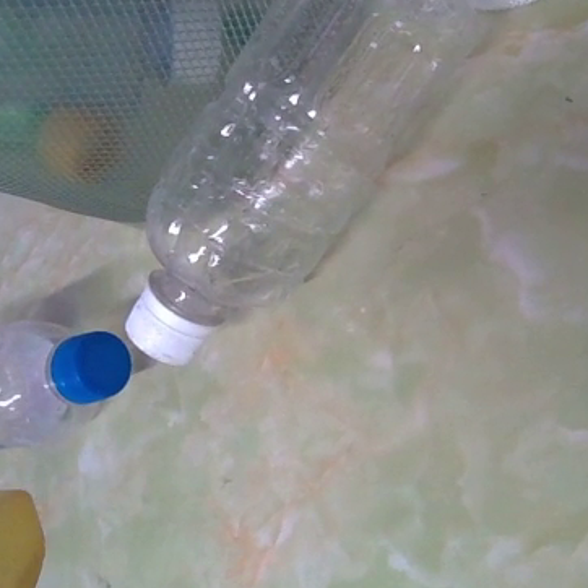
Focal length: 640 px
Prompt: Would you need to subtract from the blue-capped bottle at [10, 389]'s x-coordinate to reach the centre's x?
Response: no

Prompt: If you crop this photo a little at a time from the bottom edge, which of the blue-capped bottle at [10, 389] or the white-capped bottle at [367, 30] gets cut off first?
Response: the blue-capped bottle

Prompt: A shout from the camera bounces off each object. Which of the white-capped bottle at [367, 30] or the blue-capped bottle at [10, 389] sends its echo back quicker?
Response: the white-capped bottle

Prompt: If a person looks straight into the lens, is the white-capped bottle at [367, 30] on their left side relative to the blue-capped bottle at [10, 389]?
Response: yes

Prompt: If a function returns true when its first argument is nearer the camera, does `check(the white-capped bottle at [367, 30], the blue-capped bottle at [10, 389])` return true?
Response: yes

